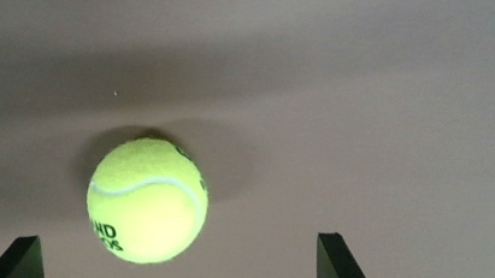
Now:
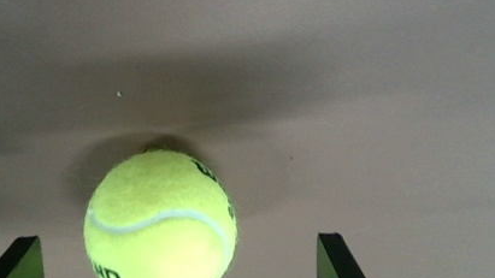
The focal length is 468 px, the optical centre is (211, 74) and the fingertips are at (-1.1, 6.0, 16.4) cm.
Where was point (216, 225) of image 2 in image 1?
[189, 191]
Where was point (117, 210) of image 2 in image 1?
[113, 178]
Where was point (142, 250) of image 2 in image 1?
[132, 207]
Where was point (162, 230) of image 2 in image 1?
[147, 192]
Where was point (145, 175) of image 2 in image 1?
[135, 152]
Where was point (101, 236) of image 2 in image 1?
[101, 199]
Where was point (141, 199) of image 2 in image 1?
[132, 169]
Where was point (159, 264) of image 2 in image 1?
[145, 218]
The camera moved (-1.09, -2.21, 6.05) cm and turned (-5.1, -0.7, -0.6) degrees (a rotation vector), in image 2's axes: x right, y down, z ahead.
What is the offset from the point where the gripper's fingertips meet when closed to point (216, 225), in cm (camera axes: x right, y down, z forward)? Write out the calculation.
In image 1: (189, 191)
Lens distortion: small
Without the rotation = (189, 191) rotated by (5.1, 0.7, 0.6) degrees = (194, 147)
Parallax in y = 147 − 225 = -78 px
Pixels from centre = 147 − 74 = 73 px
Depth = (focal length × move down − pixels from centre × move ahead) / parallax = (468 × (-2.21) − 73 × 6.05) / (-78) = (-1034.28 − 441.65) / (-78) = -1475.93 / (-78) = 18.9 cm
Right of the camera = (x − centre x) × depth / focal length = (216 − 211) × 18.9 / 468 = 0.2 cm
Down from the camera = (y − centre y) × depth / focal length = (225 − 74) × 18.9 / 468 = 6.1 cm
Offset = (right, down, depth) − fingertips = (0.2, 6.1, 18.9) − (-1.1, 6.0, 16.4) = (1.3, 0.1, 2.5) cm
Between the fingers? no
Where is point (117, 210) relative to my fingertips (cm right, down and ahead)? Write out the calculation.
In image 1: (113, 178)
Lens distortion: small
Without the rotation = (113, 178) rotated by (5.1, 0.7, 0.6) degrees = (120, 134)
Parallax in y = 134 − 210 = -76 px
Pixels from centre = 134 − 74 = 60 px
Depth = (focal length × move down − pixels from centre × move ahead) / parallax = (468 × (-2.21) − 60 × 6.05) / (-76) = (-1034.28 − 363) / (-76) = -1397.28 / (-76) = 18.4 cm
Right of the camera = (x − centre x) × depth / focal length = (117 − 211) × 18.4 / 468 = -3.7 cm
Down from the camera = (y − centre y) × depth / focal length = (210 − 74) × 18.4 / 468 = 5.3 cm
Offset = (right, down, depth) − fingertips = (-3.7, 5.3, 18.4) − (-1.1, 6.0, 16.4) = (-2.6, -0.7, 2.0) cm
Between the fingers? no
